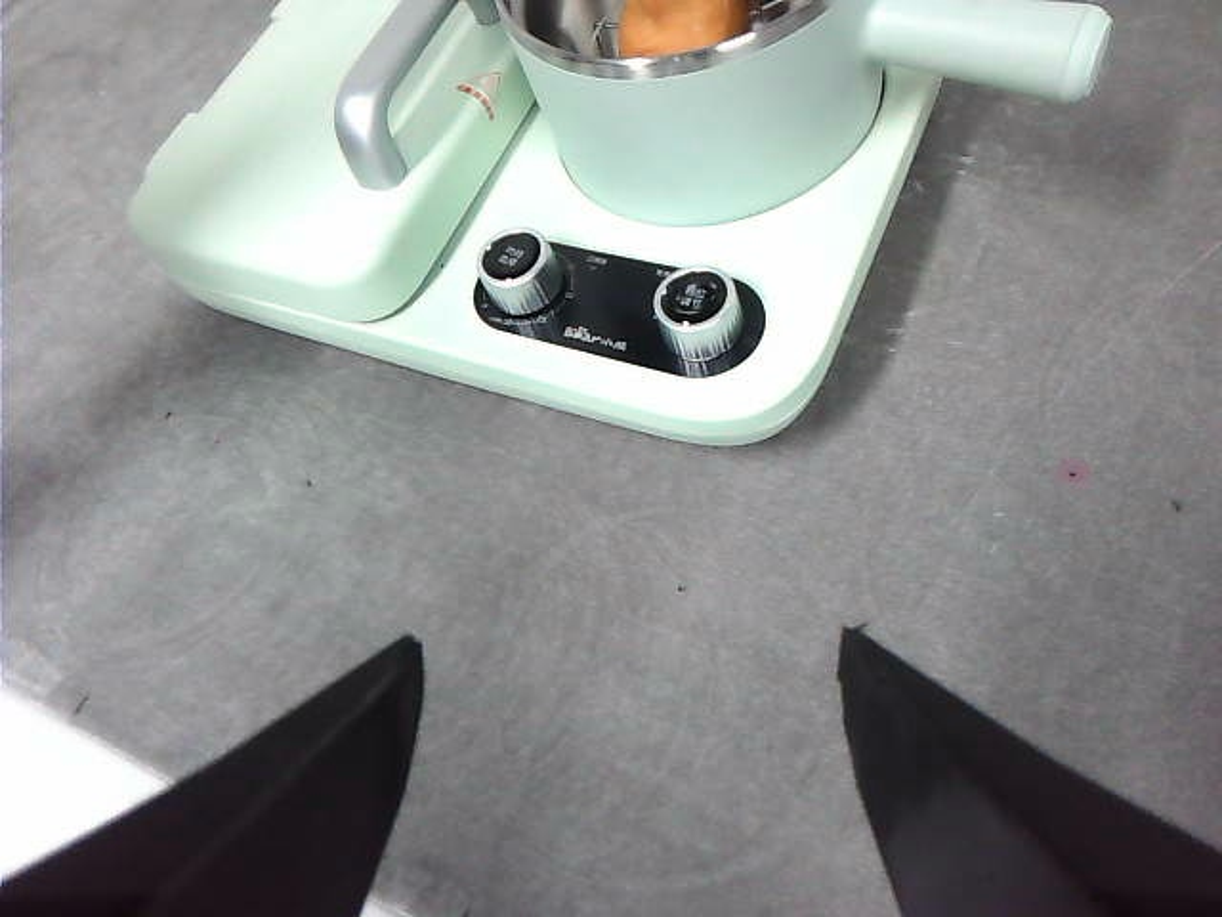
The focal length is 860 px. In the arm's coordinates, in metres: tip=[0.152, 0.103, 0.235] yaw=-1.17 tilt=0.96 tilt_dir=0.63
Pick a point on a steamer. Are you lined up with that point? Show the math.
Steamer: at (724, 113)
Spot straight below the gripper: (811, 861)
Error right in the image: about 0.007 m (measured parallel to the ground, though from here the point appears left of the landing spot)
Error up in the image: about 0.239 m
Image right, in the arm's axes = (cos(yaw), sin(yaw)) = (cos(-1.17), sin(-1.17)) = (0.390, -0.921)
Image up, in the arm's axes = (-sin(yaw), cos(yaw)) = (0.921, 0.390)
Move = error right * image right + error up * image up = 0.007 * (0.390, -0.921) + 0.239 * (0.921, 0.390) = (0.223, 0.087) m
Goal = tip + move = (0.152, 0.103) + (0.223, 0.087) = (0.375, 0.190) m
Length of the move = sqrt(0.223^2 + 0.087^2) = 0.239 m
Lined up (within 0.02 m)? 0.239 >= 0.02, so no
